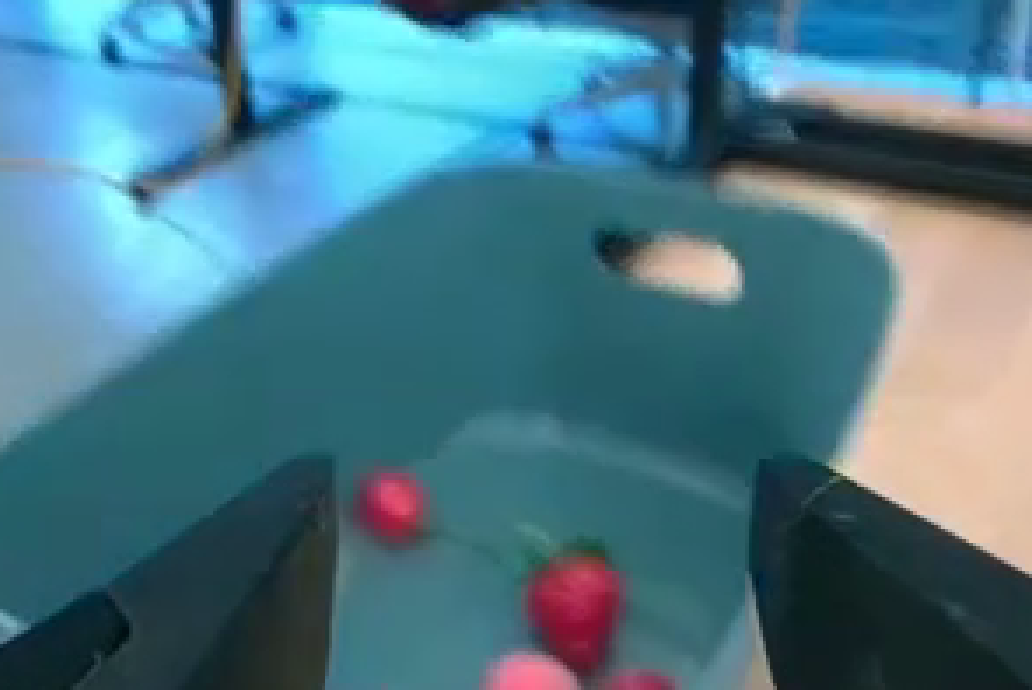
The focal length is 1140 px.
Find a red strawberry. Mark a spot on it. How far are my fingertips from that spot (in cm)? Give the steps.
Where the fingertips would meet: pixel (551, 514), depth: about 11.0 cm
Red strawberry: pixel (571, 600), depth: about 37.2 cm
Ahead = object depth - fingertip depth = 37.2 - 11.0 = 26.2 cm
Right of the fingertips: about 3.1 cm
Down from the fingertips: about 7.4 cm
Straight-line distance = sqrt(ahead^2 + right^2 + down^2) = sqrt(26.2^2 + 3.1^2 + 7.4^2) = 27.4 cm
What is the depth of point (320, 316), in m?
0.407
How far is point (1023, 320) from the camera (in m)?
0.545
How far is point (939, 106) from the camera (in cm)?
75.6
